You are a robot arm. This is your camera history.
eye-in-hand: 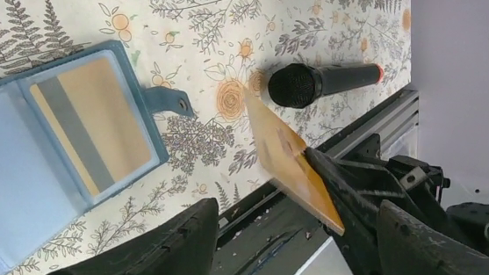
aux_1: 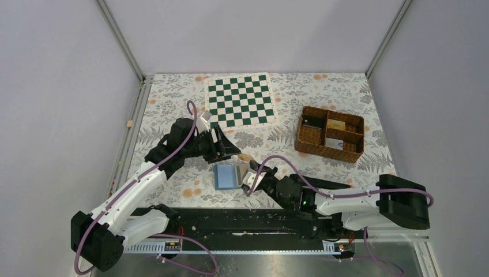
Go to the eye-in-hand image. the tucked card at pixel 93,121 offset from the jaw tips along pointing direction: 10.5 cm
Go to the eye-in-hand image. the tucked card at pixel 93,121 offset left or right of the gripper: 14.2 cm to the left
